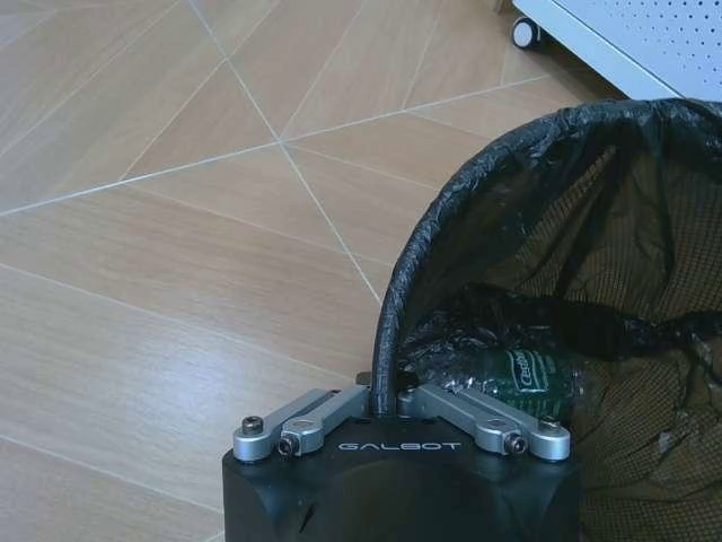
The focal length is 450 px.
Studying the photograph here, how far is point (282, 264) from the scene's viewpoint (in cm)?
49.8

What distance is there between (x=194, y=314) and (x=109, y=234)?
5.62 inches

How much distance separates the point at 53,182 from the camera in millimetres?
517

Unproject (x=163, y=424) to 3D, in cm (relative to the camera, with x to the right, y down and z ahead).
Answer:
(-17.6, 13.0, 39.0)

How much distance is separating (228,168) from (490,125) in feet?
1.303

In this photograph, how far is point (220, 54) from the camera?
694 millimetres

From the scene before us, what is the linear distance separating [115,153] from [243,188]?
168mm

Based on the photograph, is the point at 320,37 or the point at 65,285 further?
the point at 320,37

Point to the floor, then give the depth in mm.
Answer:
(169, 260), 482 mm

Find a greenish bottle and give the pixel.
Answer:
[524, 373]

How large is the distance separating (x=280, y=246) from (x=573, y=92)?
1.965 ft

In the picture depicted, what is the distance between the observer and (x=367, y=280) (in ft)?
1.642

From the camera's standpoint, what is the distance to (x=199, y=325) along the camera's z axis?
44.6 cm

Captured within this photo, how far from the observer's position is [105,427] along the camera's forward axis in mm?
382

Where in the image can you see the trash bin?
[540,260]

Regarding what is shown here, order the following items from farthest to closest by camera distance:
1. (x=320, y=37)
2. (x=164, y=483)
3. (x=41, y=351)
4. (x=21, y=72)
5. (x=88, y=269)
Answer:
(x=320, y=37) > (x=21, y=72) > (x=88, y=269) > (x=41, y=351) > (x=164, y=483)

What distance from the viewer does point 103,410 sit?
39.0cm

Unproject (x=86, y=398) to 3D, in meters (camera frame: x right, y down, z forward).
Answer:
(-0.246, 0.108, 0.394)

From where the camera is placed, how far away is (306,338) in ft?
1.489

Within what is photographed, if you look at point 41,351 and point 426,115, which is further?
point 426,115
